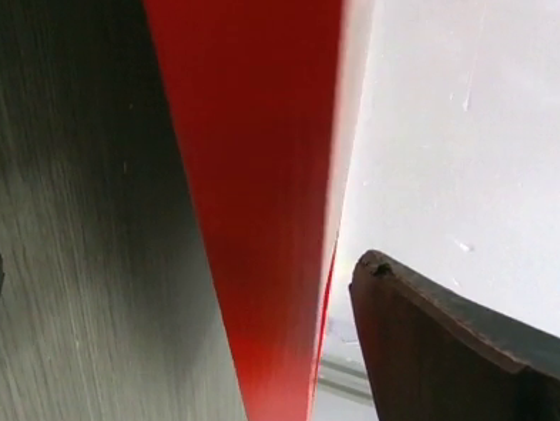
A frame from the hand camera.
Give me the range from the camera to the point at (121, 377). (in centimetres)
about 25.1 cm

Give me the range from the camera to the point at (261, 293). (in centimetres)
about 12.5 cm

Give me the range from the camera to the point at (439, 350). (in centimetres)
about 10.3 cm

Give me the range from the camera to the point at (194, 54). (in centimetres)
about 6.5 cm

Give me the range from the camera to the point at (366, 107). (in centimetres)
about 56.3 cm

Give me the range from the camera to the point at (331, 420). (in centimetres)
about 67.3 cm

